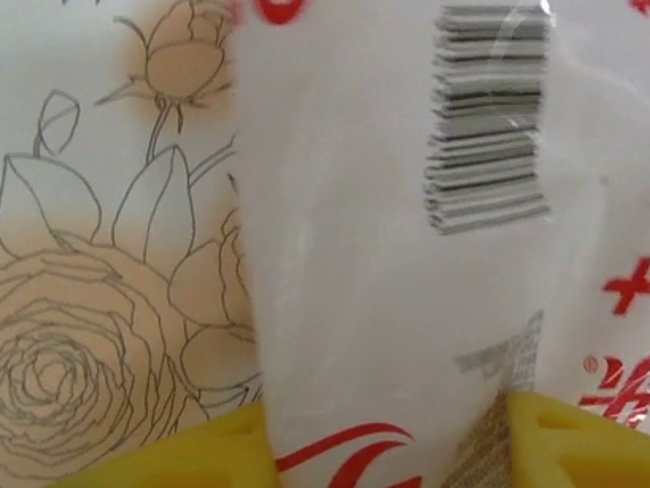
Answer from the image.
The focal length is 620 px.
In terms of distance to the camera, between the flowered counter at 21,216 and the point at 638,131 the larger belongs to the flowered counter at 21,216.
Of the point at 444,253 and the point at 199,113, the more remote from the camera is the point at 199,113.
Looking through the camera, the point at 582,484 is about 7.0 centimetres away.
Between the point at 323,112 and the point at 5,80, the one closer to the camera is the point at 323,112.
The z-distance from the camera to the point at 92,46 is 10.5 centimetres.
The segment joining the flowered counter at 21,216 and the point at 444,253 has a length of 6.8 centimetres.
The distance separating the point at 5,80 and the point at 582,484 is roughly 10.2 centimetres.
